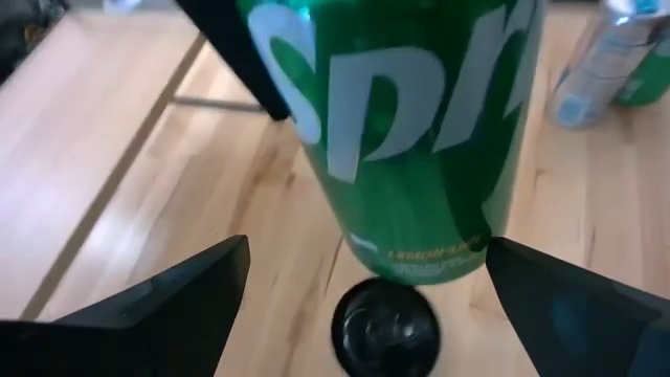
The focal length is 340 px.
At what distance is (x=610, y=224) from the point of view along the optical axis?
31.1 cm

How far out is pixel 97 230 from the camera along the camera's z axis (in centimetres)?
42.1

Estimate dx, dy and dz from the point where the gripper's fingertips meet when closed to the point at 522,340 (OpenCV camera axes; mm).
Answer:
(39, 21, -20)

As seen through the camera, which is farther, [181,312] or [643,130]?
[643,130]

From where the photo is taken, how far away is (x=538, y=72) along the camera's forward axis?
399 millimetres

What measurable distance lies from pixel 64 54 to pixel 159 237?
0.215m

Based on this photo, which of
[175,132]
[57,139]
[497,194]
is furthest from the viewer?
[175,132]

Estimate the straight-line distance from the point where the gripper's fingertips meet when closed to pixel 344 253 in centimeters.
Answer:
24.3

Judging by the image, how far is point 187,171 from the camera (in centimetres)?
43.7

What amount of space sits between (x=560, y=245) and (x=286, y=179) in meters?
0.290

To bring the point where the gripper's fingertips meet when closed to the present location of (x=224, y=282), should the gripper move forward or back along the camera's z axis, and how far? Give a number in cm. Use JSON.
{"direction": "back", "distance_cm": 2.2}

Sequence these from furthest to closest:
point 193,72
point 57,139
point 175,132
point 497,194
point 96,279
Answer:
point 193,72 > point 175,132 > point 96,279 > point 57,139 > point 497,194

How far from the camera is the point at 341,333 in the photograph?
165 mm

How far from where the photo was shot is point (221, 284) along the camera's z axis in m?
0.086

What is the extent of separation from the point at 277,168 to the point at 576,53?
1.066 feet

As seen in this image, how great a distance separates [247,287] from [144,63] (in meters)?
0.239

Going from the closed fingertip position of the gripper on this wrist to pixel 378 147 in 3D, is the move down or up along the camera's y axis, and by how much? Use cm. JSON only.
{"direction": "up", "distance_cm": 2.8}

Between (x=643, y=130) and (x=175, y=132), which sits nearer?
(x=643, y=130)

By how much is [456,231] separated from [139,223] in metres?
0.426

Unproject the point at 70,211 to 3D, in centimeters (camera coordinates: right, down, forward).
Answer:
(-20.0, 1.4, 25.0)

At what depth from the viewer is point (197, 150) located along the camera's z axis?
0.450 meters

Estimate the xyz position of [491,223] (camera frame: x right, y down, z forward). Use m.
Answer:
(0.044, 0.009, 0.096)

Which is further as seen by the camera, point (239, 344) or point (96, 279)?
point (96, 279)

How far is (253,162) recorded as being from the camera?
1.385ft

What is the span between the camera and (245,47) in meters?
0.065

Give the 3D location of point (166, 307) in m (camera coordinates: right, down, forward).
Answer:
(-0.033, 0.022, 0.064)

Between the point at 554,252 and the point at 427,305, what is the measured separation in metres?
0.212
